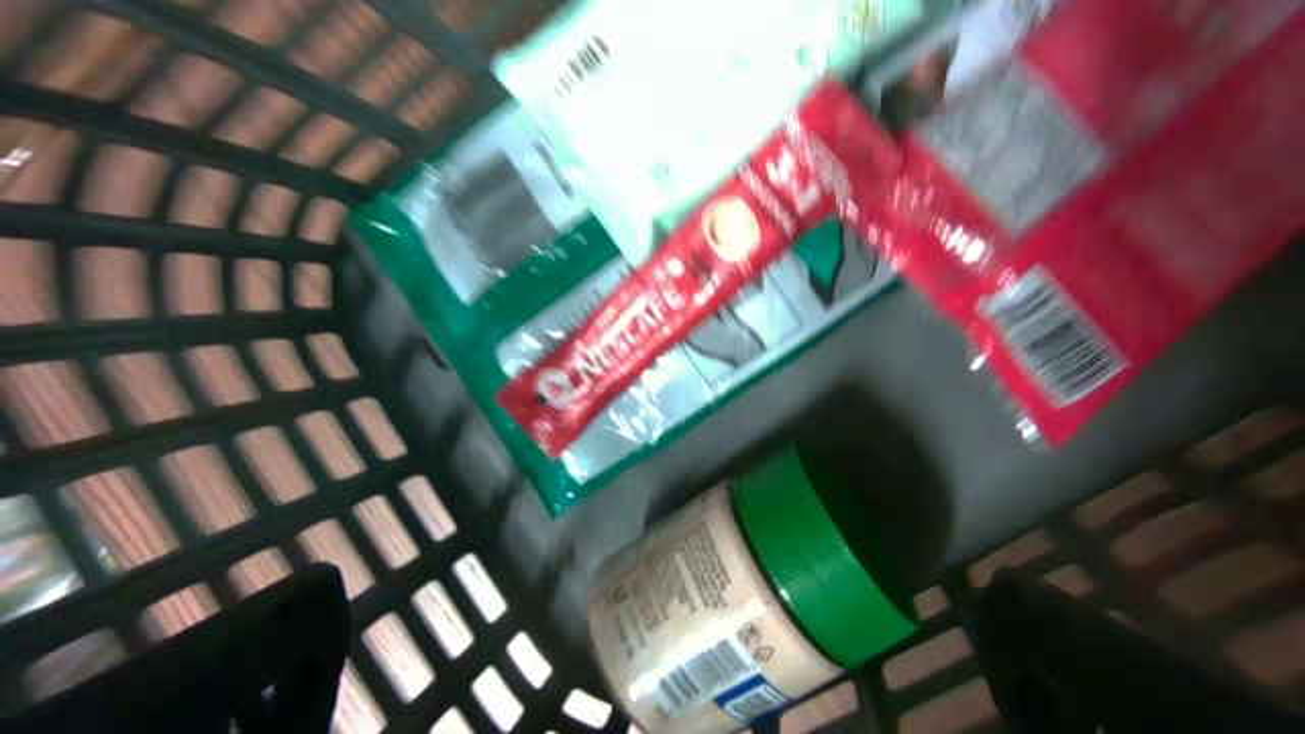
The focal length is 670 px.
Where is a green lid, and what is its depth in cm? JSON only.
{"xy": [790, 502], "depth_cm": 18.4}
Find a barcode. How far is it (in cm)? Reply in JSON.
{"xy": [1057, 343], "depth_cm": 19.6}
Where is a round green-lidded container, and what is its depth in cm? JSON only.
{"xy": [741, 604], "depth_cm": 18.1}
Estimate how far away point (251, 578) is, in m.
0.187
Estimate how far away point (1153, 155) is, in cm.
18.2
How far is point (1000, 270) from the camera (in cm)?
19.4
